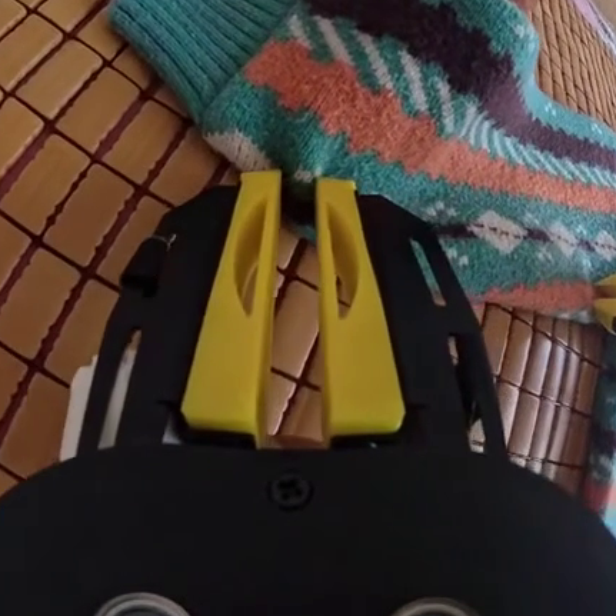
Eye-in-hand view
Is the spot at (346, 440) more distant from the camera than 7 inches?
No

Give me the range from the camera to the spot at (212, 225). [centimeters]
Around 9.6 centimeters

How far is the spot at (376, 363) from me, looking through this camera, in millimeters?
Around 77 millimeters

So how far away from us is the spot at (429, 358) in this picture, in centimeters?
Around 7.7 centimeters

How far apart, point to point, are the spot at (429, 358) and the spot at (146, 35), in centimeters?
Around 17.5 centimeters

